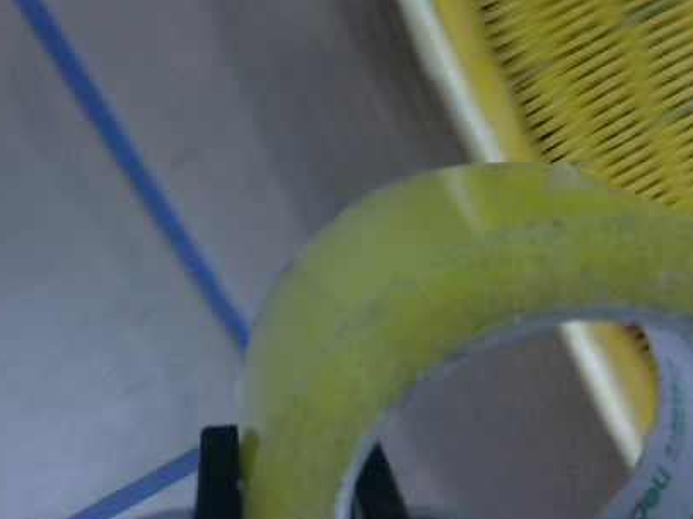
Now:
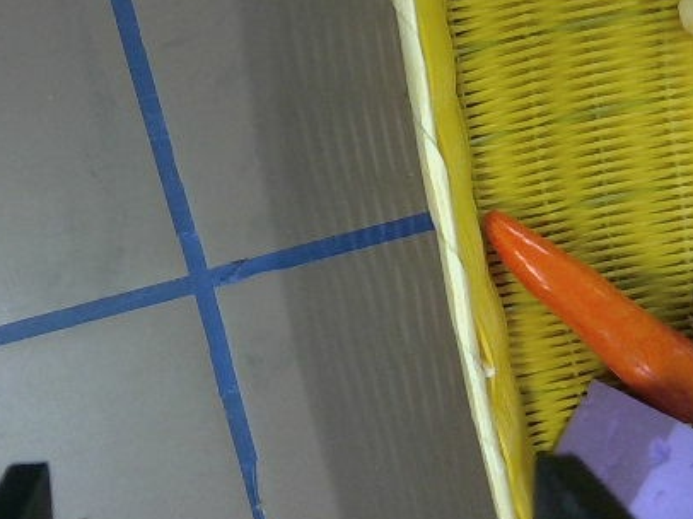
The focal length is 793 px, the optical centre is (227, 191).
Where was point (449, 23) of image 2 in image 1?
[493, 51]
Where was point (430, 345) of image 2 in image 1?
[561, 409]
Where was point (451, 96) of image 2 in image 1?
[519, 133]
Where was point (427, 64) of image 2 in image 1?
[487, 131]
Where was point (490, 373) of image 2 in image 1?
hidden
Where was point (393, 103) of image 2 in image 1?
[449, 156]
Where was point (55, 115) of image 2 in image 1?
[76, 273]
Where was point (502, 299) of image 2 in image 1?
[632, 341]
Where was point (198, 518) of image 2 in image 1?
out of view
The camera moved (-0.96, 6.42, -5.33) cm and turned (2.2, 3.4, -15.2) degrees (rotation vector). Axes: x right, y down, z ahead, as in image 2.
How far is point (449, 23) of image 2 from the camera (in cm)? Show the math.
In image 1: (493, 51)
Lens distortion: small
Corrected for the turn = (493, 51) rotated by (-2.2, -3.4, 15.2) degrees = (464, 151)
Disparity in y = 151 − 23 = 128 px
Pixels from centre = 151 − 191 = -40 px
Depth = (focal length × move down − pixels from centre × move ahead) / disparity = (793 × 6.42 − (-40) × (-5.33)) / 128 = (5091.06 − 213.2) / 128 = 4877.86 / 128 = 38.1 cm
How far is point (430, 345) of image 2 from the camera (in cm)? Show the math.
In image 1: (561, 409)
Lens distortion: small
Corrected for the turn = (561, 409) rotated by (-2.2, -3.4, 15.2) degrees = (440, 511)
Disparity in y = 511 − 345 = 166 px
Pixels from centre = 511 − 191 = 320 px
Depth = (focal length × move down − pixels from centre × move ahead) / disparity = (793 × 6.42 − 320 × (-5.33)) / 166 = (5091.06 − (-1705.6)) / 166 = 6796.66 / 166 = 40.9 cm
